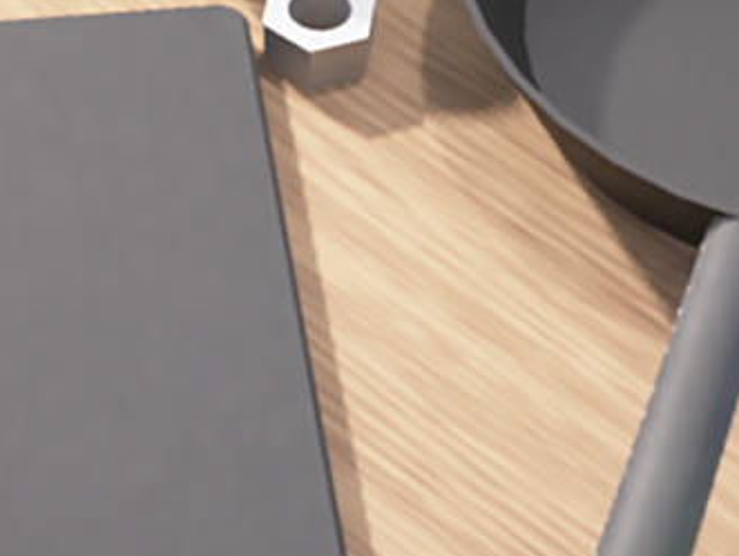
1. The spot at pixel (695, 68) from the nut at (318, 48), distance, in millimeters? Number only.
121
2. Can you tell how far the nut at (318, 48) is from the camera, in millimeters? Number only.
620
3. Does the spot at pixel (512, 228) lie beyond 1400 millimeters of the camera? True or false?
False.
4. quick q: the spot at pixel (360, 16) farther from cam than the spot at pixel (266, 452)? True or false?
True.
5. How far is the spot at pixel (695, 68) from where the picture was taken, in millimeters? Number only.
639
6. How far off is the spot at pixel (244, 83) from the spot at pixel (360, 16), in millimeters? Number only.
43
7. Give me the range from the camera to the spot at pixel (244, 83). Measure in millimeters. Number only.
616
